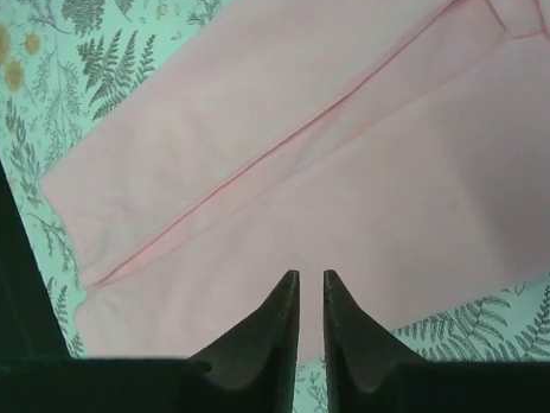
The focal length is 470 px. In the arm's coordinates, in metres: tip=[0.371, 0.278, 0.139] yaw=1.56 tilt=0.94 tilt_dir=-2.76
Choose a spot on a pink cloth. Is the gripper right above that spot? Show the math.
Pink cloth: at (430, 114)
Going straight down, the gripper lands at: (416, 249)
Error right in the picture: about 0.008 m
Error up in the picture: about 0.073 m
Picture right, in the arm's axes = (cos(yaw), sin(yaw)) = (cos(1.56), sin(1.56)) = (0.011, 1.000)
Picture up, in the arm's axes = (-sin(yaw), cos(yaw)) = (-1.000, 0.011)
Move = error right * picture right + error up * picture up = 0.008 * (0.011, 1.000) + 0.073 * (-1.000, 0.011) = (-0.073, 0.009) m
Target = tip + move = (0.371, 0.278) + (-0.073, 0.009) = (0.298, 0.287) m
Length of the move = sqrt((-0.073)^2 + 0.009^2) = 0.074 m
Lined up (within 0.02 m)? 0.074 >= 0.02, so no
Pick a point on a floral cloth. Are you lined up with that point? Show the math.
Floral cloth: at (68, 16)
Going straight down, the gripper lands at: (416, 249)
Error right in the picture: about -0.298 m
Error up in the picture: about 0.184 m
Picture right, in the arm's axes = (cos(yaw), sin(yaw)) = (cos(1.56), sin(1.56)) = (0.011, 1.000)
Picture up, in the arm's axes = (-sin(yaw), cos(yaw)) = (-1.000, 0.011)
Move = error right * picture right + error up * picture up = -0.298 * (0.011, 1.000) + 0.184 * (-1.000, 0.011) = (-0.187, -0.296) m
Target = tip + move = (0.371, 0.278) + (-0.187, -0.296) = (0.184, -0.018) m
Length of the move = sqrt((-0.187)^2 + (-0.296)^2) = 0.350 m
Lined up (within 0.02 m)? 0.350 >= 0.02, so no
